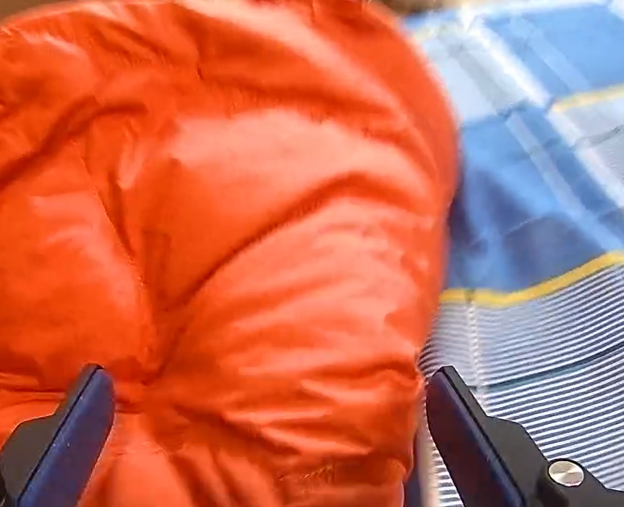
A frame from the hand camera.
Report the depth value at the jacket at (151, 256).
14.9 cm.
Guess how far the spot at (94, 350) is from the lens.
13.0 cm.
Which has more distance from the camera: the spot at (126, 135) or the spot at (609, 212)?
The spot at (609, 212).
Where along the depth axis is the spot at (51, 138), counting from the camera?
15.8 cm.
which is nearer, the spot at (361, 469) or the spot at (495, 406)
The spot at (361, 469).
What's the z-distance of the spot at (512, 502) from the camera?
6.9 cm.
